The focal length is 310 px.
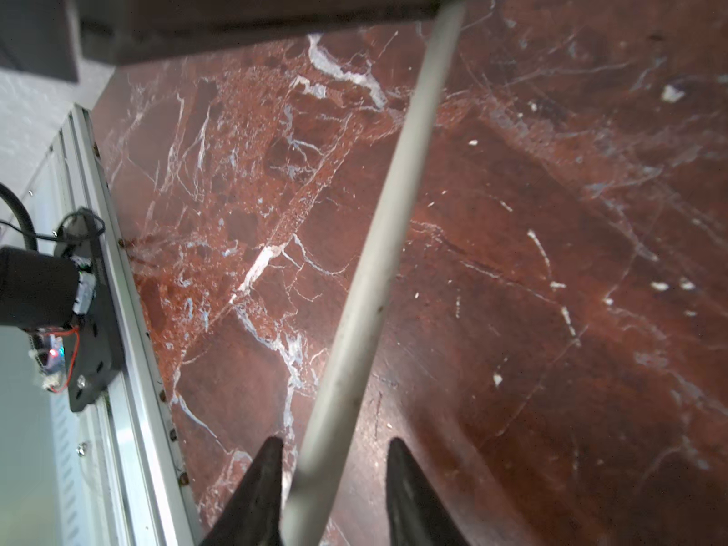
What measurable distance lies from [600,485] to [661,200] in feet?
0.30

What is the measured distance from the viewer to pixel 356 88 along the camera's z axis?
186mm

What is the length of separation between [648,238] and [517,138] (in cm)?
5.9

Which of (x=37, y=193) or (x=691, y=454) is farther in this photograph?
(x=37, y=193)

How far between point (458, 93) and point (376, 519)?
188 mm

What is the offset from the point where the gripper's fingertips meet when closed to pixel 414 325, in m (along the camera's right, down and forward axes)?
(0.032, -0.029, 0.049)

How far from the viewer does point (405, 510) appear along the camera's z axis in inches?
2.77

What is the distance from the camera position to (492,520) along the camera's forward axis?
0.385 ft

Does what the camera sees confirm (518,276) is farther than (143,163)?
No

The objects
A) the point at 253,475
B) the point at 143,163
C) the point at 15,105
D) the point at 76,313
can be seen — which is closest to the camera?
the point at 253,475

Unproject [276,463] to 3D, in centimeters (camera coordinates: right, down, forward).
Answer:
(-2.4, 4.9, 8.2)

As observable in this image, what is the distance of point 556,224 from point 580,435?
7.1cm

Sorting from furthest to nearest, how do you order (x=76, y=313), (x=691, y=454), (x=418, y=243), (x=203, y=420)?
1. (x=76, y=313)
2. (x=203, y=420)
3. (x=418, y=243)
4. (x=691, y=454)

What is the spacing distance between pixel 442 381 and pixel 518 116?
113mm

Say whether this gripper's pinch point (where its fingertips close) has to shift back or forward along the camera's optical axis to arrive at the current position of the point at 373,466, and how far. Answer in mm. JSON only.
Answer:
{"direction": "forward", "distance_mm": 43}

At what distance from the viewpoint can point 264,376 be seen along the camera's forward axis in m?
0.17

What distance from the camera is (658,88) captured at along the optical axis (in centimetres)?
12.6

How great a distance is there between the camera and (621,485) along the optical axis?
10.7cm

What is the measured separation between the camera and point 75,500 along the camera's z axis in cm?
21.9

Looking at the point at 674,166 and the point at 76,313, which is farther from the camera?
the point at 76,313

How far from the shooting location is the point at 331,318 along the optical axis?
161 mm

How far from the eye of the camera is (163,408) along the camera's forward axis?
0.21m

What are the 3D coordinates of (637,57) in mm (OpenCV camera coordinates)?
(103, -77, 130)

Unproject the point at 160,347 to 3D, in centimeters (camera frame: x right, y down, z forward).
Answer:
(-15.4, 5.2, 21.6)

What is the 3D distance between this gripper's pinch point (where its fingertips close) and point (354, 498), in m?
0.06

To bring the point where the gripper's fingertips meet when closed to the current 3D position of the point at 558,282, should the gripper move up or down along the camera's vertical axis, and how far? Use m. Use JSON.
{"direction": "up", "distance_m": 0.048}

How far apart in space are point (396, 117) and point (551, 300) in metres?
0.11
